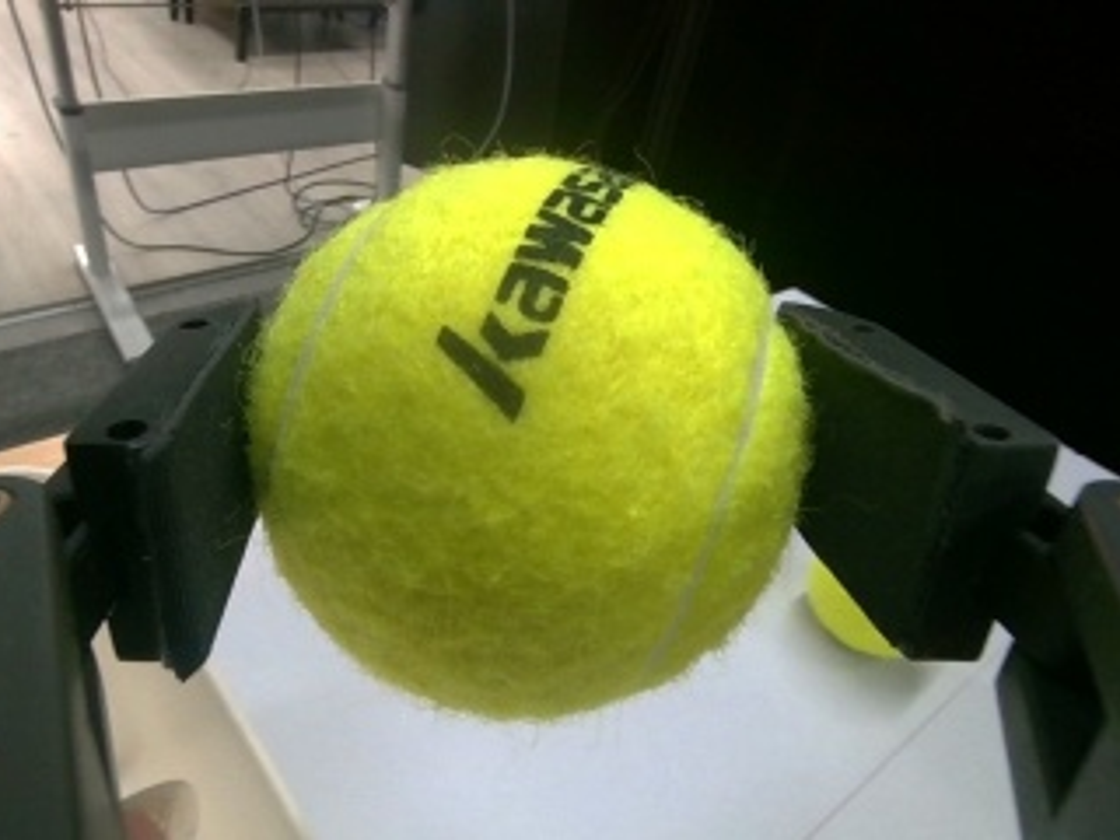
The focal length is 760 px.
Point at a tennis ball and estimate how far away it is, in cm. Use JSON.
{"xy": [526, 411], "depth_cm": 7.8}
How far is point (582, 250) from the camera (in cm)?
8.3
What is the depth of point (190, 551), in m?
0.082
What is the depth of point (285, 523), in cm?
9.2
